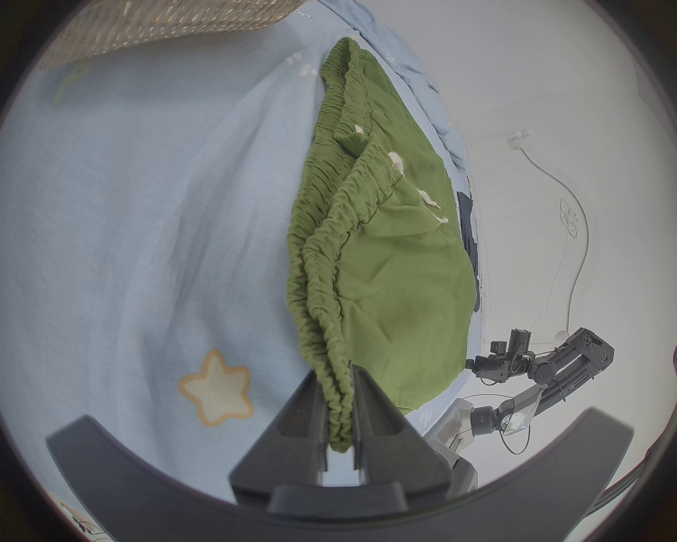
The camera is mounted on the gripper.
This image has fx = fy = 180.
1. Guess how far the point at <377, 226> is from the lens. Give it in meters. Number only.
0.114
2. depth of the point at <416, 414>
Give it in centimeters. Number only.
21.8
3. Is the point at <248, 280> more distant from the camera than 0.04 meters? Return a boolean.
True
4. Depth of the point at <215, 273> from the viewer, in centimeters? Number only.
7.3
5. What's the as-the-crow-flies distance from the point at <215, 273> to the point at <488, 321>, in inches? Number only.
42.6
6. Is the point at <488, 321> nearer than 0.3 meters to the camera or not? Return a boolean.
False
